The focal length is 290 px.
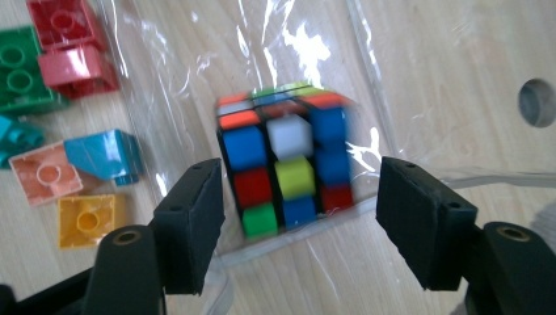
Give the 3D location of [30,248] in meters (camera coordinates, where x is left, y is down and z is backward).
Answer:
(0.164, 0.061, -0.189)

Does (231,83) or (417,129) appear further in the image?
(417,129)

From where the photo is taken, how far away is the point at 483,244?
0.063 meters

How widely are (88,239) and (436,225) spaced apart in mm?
196

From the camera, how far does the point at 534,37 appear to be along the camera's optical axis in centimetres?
28.5

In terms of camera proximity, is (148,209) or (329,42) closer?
(148,209)

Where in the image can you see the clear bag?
[197, 59]

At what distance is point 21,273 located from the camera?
7.38 inches

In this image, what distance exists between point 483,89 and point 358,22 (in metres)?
0.138

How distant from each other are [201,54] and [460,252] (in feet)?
0.676

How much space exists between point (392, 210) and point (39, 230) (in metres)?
0.222

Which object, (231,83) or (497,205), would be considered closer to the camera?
(231,83)

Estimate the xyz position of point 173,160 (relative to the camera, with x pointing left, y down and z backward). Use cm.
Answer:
(7.6, 0.2, -20.9)

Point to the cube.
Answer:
[289, 163]

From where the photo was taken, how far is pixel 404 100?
0.251m

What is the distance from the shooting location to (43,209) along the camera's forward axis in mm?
191

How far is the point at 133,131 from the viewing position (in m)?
0.204

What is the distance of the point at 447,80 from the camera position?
0.262m

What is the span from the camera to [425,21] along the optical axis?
259 mm
